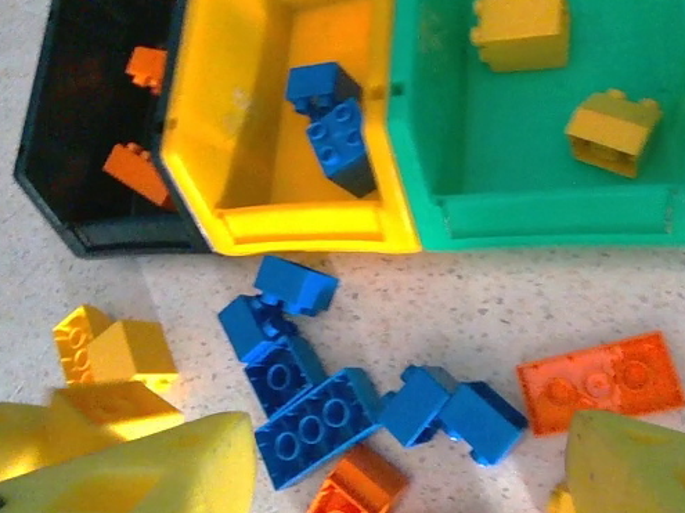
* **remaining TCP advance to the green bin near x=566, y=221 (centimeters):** 13.7
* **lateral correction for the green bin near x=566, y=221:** right
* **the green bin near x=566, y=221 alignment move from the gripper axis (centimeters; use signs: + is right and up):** 6.6, -2.1
